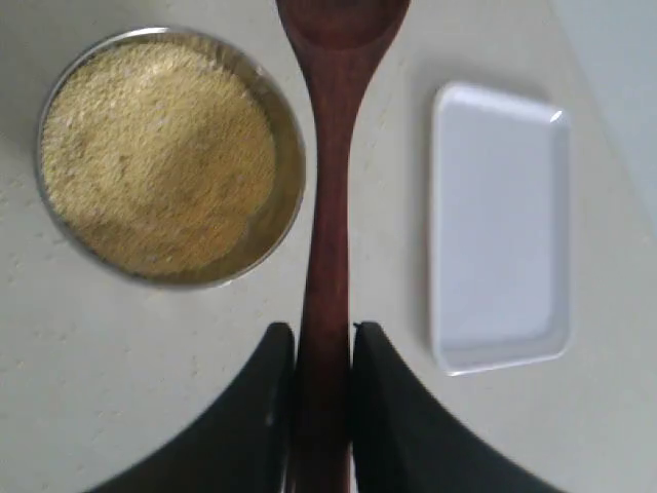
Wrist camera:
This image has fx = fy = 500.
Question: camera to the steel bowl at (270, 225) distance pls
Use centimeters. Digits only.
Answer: 29.9

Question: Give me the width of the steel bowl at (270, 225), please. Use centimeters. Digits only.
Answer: 13.5

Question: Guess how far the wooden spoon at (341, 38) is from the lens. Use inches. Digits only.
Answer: 5.0

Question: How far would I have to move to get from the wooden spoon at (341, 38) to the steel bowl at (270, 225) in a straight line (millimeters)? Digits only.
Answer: 182

